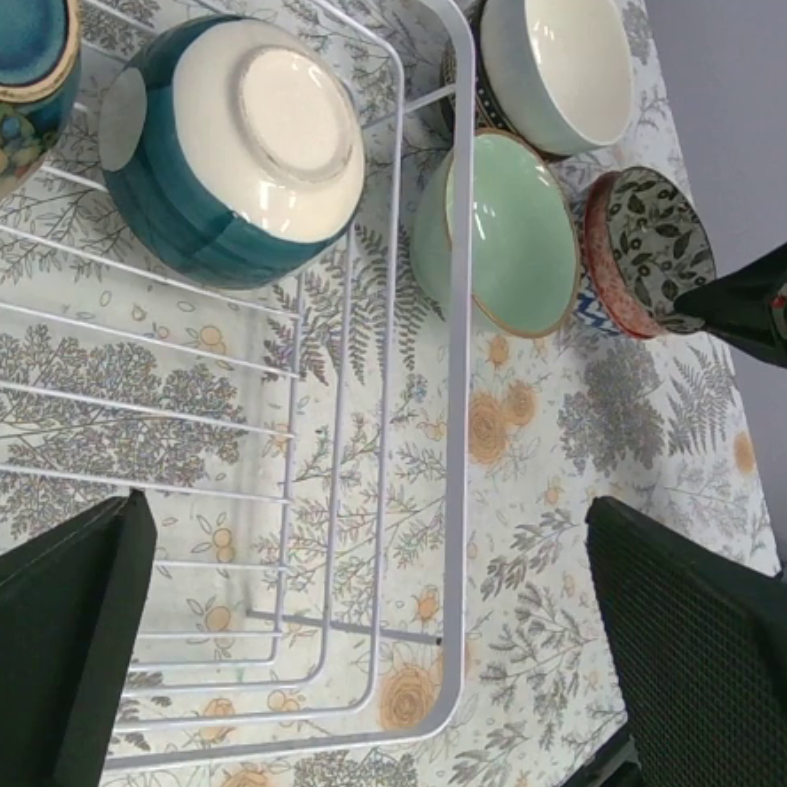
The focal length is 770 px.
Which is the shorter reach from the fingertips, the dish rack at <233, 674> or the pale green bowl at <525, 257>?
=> The dish rack
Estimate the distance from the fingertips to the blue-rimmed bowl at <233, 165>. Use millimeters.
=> 184mm
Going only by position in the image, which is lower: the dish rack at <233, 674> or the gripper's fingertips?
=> The dish rack at <233, 674>
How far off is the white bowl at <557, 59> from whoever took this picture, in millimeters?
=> 436mm
